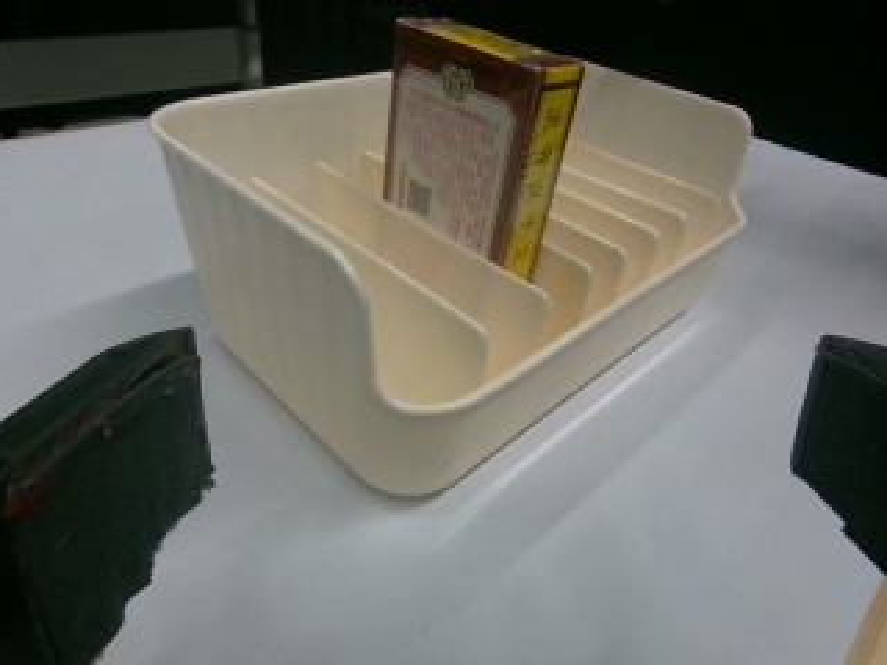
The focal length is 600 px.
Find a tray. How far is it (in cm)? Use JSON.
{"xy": [417, 353], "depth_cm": 19.7}
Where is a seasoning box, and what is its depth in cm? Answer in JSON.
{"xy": [480, 90], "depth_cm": 19.7}
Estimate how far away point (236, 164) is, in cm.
23.1
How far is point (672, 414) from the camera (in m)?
0.248
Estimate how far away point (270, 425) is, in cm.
22.3
